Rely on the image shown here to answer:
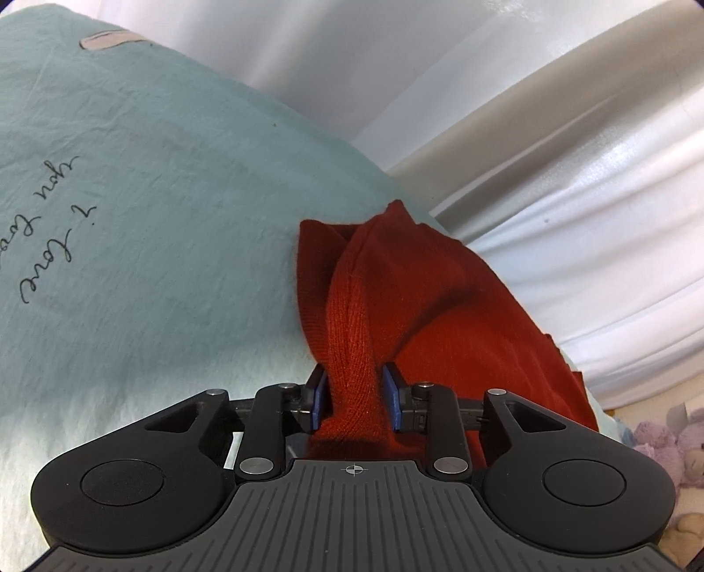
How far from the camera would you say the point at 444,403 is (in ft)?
0.294

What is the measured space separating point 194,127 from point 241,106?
5.4 centimetres

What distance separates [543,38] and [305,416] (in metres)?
0.312

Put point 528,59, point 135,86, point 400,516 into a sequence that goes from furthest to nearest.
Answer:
point 528,59 > point 135,86 > point 400,516

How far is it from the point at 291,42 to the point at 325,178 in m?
0.133

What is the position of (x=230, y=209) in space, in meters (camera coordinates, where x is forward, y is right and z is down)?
(0.177, -0.071, -0.047)

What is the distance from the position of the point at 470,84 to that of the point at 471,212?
0.488 ft

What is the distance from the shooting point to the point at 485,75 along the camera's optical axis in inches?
8.84

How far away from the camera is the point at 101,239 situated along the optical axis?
0.121 meters

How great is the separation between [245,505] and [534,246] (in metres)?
0.426

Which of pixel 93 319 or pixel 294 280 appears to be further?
pixel 294 280

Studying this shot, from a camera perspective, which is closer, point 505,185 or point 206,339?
point 206,339

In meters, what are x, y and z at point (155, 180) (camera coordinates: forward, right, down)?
(0.152, -0.110, -0.061)

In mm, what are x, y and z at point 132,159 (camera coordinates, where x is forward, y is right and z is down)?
(147, -126, -75)

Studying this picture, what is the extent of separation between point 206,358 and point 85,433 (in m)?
0.066

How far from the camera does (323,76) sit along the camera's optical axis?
9.82 inches

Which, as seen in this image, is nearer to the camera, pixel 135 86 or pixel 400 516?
pixel 400 516

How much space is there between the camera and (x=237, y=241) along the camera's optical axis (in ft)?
0.563

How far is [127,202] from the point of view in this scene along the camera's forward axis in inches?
5.39

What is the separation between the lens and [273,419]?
81 millimetres

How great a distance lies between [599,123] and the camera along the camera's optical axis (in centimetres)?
22.8

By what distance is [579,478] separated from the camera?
4.8 centimetres

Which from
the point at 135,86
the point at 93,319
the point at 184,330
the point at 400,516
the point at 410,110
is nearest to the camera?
the point at 400,516
